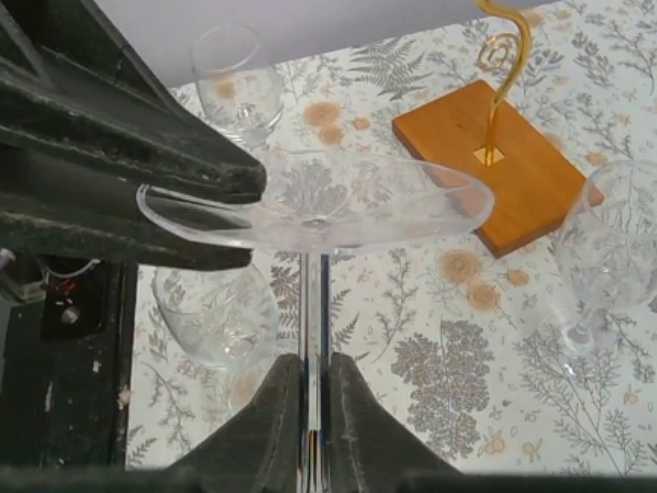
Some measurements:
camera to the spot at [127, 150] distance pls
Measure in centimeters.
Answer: ~9.3 cm
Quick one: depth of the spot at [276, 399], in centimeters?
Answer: ~10.6 cm
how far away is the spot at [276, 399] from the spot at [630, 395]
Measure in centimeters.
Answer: ~46.8 cm
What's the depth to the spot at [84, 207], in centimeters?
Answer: ~9.9 cm
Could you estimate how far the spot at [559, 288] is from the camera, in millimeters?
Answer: ~553 mm
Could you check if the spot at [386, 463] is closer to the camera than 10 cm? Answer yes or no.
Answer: yes
